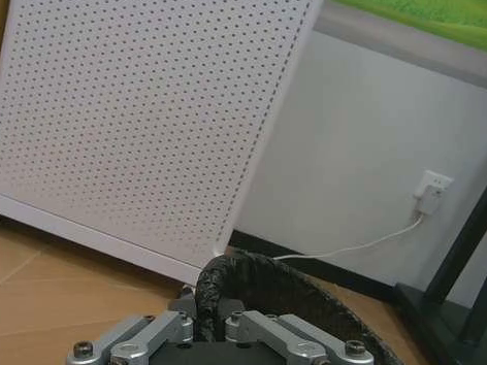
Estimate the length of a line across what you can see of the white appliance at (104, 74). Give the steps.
Real size ≈ 54.7 cm
Edges: (3, 44), (272, 125)
Apparent size = √((272 - 3)² + (125 - 44)²) = 281 px
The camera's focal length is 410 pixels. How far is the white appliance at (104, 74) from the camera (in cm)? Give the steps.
Distance from the camera = focal length · real size / apparent size = 410 · 54.7 / 281 = 79.8 cm
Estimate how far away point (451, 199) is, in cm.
121.8
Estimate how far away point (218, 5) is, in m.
0.720
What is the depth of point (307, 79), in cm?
118.4
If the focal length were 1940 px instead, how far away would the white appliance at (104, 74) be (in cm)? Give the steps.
Distance from the camera = focal length · real size / apparent size = 1940 · 54.7 / 281 = 377.6 cm
